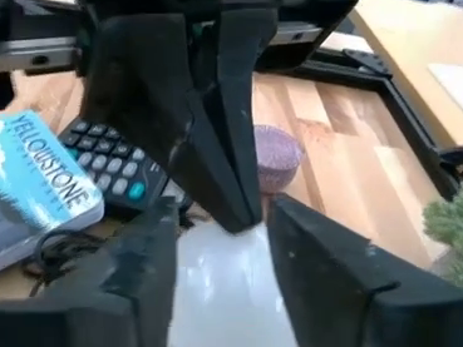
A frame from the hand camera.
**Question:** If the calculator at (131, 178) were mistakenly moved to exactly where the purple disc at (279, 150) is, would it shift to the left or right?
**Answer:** Right

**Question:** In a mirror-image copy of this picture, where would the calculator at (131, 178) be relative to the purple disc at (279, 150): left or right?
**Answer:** Right

